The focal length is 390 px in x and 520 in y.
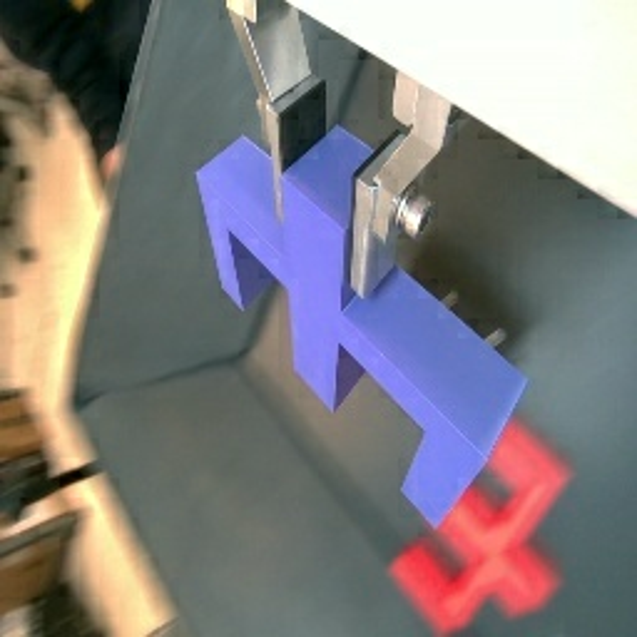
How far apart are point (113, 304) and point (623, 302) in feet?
1.78

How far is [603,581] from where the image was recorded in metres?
0.33

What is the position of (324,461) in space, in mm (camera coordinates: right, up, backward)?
(16, -133, -480)

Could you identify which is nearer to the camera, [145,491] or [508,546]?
[508,546]

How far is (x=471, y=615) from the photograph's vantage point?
1.284 ft

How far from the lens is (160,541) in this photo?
446 millimetres

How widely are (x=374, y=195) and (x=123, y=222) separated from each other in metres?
0.44

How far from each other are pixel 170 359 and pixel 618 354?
494 mm

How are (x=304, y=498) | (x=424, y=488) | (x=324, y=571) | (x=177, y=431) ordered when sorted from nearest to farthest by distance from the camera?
1. (x=424, y=488)
2. (x=324, y=571)
3. (x=304, y=498)
4. (x=177, y=431)

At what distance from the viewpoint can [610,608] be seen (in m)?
0.33

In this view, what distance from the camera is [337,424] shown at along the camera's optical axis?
469mm

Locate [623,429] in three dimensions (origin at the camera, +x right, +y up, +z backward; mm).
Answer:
(262, -70, -323)

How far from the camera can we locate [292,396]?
1.652ft

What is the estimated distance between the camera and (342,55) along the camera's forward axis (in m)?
0.43

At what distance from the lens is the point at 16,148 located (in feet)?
6.73

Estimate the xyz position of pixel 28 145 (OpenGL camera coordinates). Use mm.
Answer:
(-1522, 695, -2069)

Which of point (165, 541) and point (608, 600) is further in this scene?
point (165, 541)

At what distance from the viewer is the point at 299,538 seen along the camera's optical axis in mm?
441

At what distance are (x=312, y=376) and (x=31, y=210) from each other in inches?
99.43

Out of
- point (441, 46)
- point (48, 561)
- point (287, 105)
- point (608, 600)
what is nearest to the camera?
point (441, 46)

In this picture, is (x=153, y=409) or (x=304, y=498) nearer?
(x=304, y=498)

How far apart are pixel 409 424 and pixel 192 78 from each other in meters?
0.37

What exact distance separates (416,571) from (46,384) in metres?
2.29
